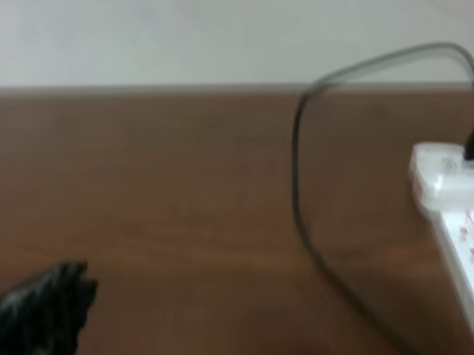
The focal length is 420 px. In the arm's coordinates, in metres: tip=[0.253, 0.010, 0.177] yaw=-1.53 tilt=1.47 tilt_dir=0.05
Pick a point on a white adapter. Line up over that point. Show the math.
White adapter: at (459, 186)
Spot straight below the gripper: below the picture
Gap right in the picture: about 0.134 m
Gap up in the picture: about 0.209 m
Picture right, in the arm's axes = (cos(yaw), sin(yaw)) = (cos(-1.53), sin(-1.53)) = (0.041, -0.999)
Picture up, in the arm's axes = (-sin(yaw), cos(yaw)) = (0.999, 0.041)
Move = gap right * picture right + gap up * picture up = 0.134 * (0.041, -0.999) + 0.209 * (0.999, 0.041) = (0.214, -0.125) m
Goal = tip + move = (0.253, 0.010) + (0.214, -0.125) = (0.467, -0.115) m
Length of the move = sqrt(0.214^2 + (-0.125)^2) = 0.248 m
Lined up to begin with (within 0.02 m)? 0.248 >= 0.02, so no
